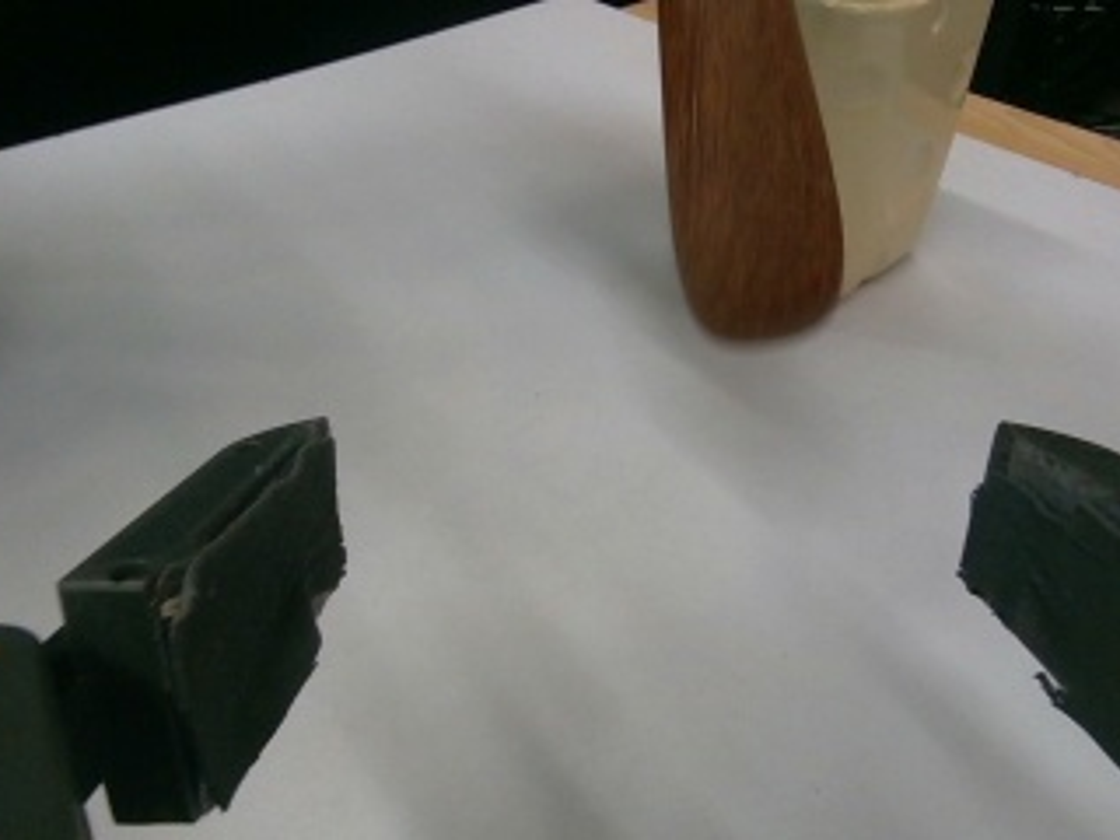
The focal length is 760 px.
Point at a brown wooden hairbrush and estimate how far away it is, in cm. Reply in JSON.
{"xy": [754, 204], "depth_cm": 24.8}
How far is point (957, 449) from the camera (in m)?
0.24
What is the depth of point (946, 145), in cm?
27.0
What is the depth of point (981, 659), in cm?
18.7
